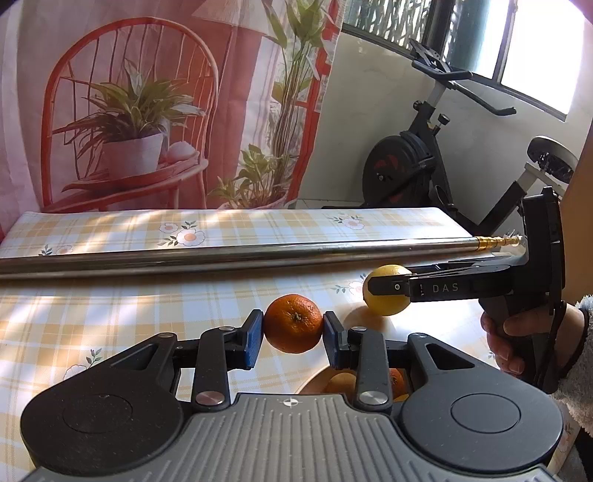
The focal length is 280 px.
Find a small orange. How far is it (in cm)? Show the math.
Location: (294, 319)
Edge pixels: (291, 353), (295, 293)
Apparent size = √((295 - 291)² + (353 - 293)²) = 60 px
True size ≈ 3.1 cm
Depth = focal length · true size / apparent size = 280 · 3.1 / 60 = 14.5 cm
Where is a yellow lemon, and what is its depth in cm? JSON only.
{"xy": [386, 308], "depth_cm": 27.0}
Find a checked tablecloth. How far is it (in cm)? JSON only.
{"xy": [111, 315], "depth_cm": 22.3}
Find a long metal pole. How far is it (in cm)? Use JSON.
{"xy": [237, 256], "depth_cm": 29.9}
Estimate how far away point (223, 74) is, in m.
0.536
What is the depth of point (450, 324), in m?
0.304
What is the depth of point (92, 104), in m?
0.341
